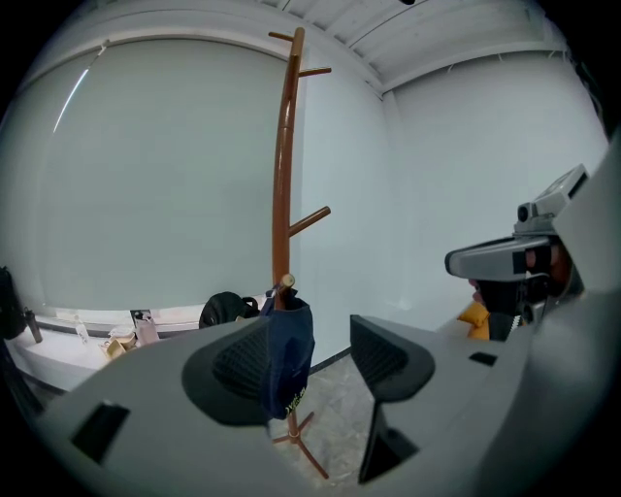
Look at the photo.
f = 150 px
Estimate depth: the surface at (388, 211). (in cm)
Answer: 116.3 centimeters
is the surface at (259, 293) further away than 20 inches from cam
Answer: yes
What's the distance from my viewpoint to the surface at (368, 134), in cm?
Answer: 98.5 centimeters
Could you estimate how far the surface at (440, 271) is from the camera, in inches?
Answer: 38.1 inches
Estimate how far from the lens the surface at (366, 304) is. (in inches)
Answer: 42.8 inches
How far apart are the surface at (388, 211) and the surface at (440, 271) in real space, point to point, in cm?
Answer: 67.0 centimeters
